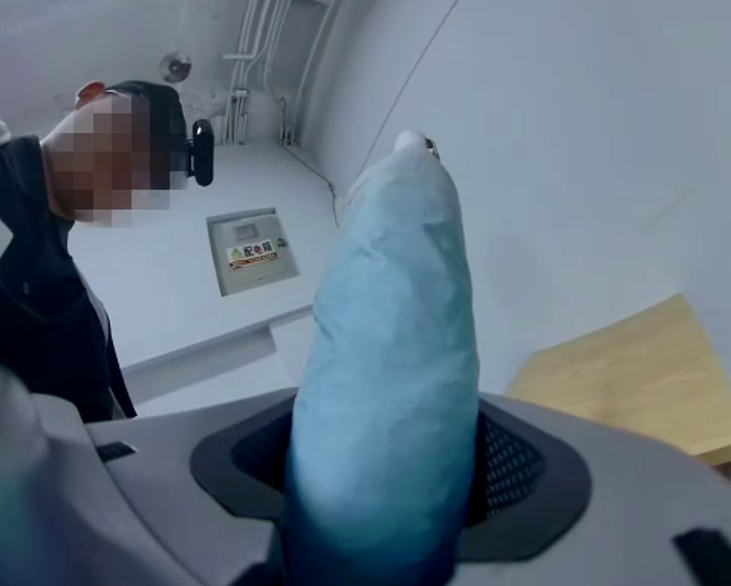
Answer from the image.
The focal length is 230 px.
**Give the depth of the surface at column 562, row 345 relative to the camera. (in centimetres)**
About 70.0 cm.

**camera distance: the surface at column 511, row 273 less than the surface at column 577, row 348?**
no

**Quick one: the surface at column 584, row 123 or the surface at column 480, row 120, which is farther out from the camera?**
The surface at column 480, row 120 is deeper.

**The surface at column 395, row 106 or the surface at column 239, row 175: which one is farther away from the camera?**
It would be the surface at column 239, row 175.

